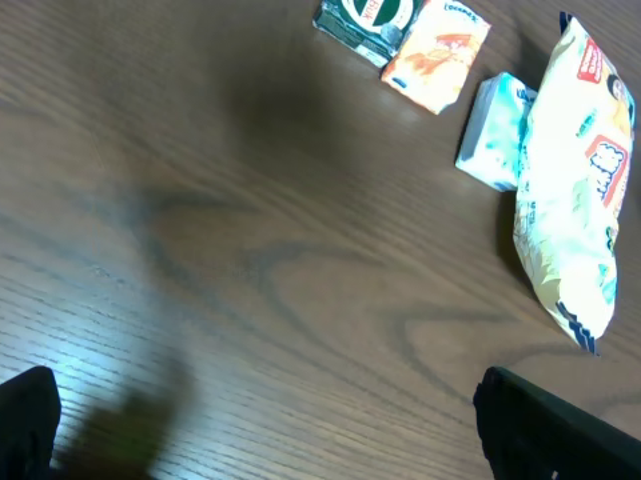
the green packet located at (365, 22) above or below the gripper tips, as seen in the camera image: above
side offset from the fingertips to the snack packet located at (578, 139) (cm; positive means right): 22.5
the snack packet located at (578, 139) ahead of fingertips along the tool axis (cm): 23.6
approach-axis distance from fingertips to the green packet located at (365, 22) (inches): 10.0
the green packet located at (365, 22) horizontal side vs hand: right
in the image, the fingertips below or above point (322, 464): above
